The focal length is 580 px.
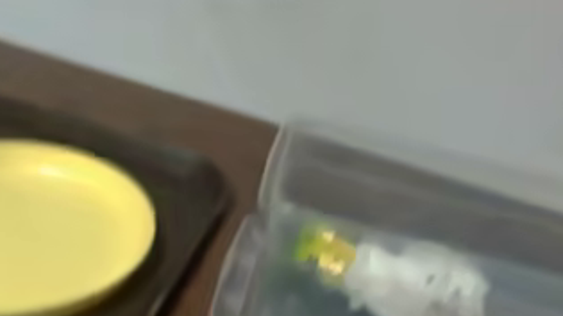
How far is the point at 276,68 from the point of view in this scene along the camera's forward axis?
0.61m

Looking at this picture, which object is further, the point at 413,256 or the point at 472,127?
the point at 472,127

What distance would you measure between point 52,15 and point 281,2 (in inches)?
10.40

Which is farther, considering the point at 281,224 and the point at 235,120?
the point at 235,120

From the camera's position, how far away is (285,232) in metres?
0.41

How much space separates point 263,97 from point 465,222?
28.4 centimetres

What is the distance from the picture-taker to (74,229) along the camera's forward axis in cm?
39.0

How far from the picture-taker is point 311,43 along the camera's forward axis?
0.59 m

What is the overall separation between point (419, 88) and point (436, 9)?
7.6cm

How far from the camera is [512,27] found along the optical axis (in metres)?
0.55

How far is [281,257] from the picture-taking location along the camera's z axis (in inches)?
15.80

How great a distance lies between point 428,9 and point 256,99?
7.70 inches

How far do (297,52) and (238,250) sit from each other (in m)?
0.26

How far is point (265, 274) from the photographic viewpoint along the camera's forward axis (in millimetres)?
392

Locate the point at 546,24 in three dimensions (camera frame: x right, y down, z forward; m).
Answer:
(0.239, -0.120, 0.538)

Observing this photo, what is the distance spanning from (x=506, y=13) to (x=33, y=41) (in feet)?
1.67

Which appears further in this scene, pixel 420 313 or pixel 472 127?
pixel 472 127

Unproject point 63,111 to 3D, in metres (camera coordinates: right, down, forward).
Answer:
(-0.195, -0.041, 0.513)

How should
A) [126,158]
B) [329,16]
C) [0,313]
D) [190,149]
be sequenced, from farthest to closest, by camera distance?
[329,16] > [190,149] > [126,158] > [0,313]

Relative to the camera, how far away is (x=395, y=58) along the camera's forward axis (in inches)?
22.85

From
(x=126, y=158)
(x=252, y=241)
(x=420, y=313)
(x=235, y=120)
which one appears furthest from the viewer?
(x=235, y=120)

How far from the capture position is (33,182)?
424 millimetres

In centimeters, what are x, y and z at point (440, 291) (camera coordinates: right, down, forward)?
(10.0, 8.4, 36.3)
